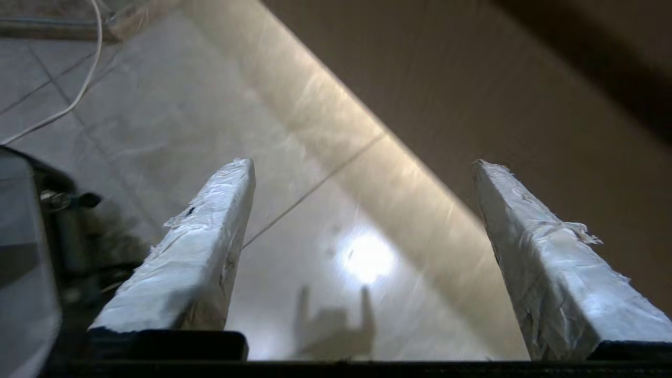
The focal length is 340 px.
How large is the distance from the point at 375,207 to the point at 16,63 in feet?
2.77

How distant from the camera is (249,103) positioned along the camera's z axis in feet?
2.28

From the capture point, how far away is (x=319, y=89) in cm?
69.2

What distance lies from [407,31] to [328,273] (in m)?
0.42

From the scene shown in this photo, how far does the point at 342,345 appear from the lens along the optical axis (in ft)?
1.83

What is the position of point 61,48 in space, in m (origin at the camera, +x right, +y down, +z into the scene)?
(-0.613, -0.317, 0.739)

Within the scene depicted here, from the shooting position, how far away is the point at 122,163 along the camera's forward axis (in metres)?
0.67

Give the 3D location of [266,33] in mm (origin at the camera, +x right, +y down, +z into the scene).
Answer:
(-158, -345, 736)

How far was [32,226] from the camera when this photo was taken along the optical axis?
39.5 centimetres

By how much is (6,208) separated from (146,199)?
0.25 metres

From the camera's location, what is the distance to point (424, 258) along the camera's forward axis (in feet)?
1.93

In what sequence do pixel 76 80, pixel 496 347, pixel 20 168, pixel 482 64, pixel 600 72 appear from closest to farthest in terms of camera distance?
pixel 600 72, pixel 482 64, pixel 20 168, pixel 496 347, pixel 76 80

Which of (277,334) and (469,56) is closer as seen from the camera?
(469,56)

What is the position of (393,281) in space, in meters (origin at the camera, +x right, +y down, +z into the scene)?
(0.094, 0.154, 0.580)

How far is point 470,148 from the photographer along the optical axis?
1.132ft

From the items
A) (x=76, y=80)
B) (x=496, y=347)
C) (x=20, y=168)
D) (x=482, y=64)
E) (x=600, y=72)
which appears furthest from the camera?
(x=76, y=80)

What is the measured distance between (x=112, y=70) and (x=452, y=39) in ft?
2.51

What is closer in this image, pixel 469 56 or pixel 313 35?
pixel 469 56

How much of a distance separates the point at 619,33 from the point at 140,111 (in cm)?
77.7

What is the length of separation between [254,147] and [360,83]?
31.0cm

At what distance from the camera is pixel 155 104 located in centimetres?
70.6

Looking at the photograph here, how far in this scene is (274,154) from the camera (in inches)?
25.97
